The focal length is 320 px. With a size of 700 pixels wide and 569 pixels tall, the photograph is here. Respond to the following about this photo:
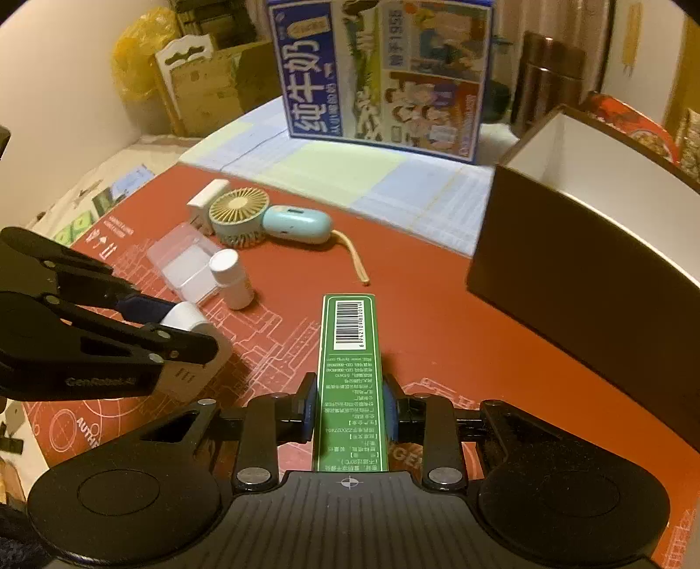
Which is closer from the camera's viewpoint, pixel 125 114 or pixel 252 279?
pixel 252 279

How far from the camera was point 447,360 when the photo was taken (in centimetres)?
22.8

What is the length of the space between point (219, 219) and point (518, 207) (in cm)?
25.8

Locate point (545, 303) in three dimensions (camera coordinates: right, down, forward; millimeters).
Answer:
(144, 0, 209)

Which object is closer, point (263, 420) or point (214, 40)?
point (263, 420)

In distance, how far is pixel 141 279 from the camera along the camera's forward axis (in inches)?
11.78

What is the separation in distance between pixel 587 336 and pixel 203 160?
0.535 metres

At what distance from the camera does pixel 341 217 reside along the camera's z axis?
13.11 inches

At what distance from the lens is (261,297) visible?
274mm

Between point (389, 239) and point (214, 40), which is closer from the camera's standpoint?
point (389, 239)

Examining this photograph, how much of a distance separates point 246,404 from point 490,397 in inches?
6.73

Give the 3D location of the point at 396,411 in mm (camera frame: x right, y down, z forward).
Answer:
(15, 35, 101)

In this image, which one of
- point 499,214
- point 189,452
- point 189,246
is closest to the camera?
point 189,452

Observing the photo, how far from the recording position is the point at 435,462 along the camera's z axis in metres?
0.063

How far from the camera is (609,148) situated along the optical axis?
0.259 metres

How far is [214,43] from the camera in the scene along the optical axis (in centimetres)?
111.8

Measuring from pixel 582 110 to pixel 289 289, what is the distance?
1.799 ft

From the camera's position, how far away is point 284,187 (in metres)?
0.375

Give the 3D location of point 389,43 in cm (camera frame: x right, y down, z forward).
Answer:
(4.8, -30.1, 29.1)

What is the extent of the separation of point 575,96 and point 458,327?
44.3 centimetres

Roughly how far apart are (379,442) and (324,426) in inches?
0.81

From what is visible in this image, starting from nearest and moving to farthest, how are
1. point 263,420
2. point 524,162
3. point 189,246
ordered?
point 263,420 < point 524,162 < point 189,246

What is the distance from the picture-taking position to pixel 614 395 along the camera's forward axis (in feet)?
0.629
